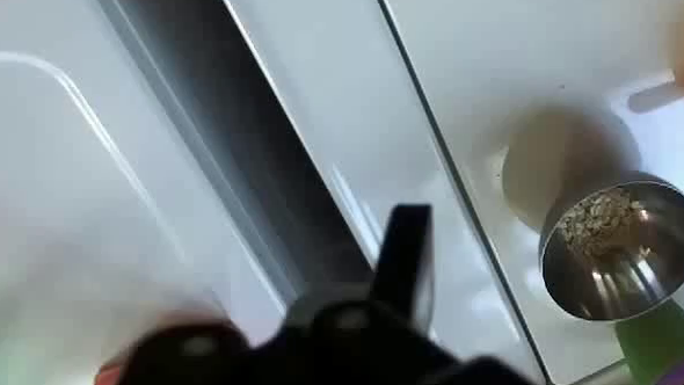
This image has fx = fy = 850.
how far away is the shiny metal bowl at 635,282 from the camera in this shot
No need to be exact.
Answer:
62 centimetres
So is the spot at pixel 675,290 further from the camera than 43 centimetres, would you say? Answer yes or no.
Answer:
yes
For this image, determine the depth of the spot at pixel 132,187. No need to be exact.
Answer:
58 centimetres
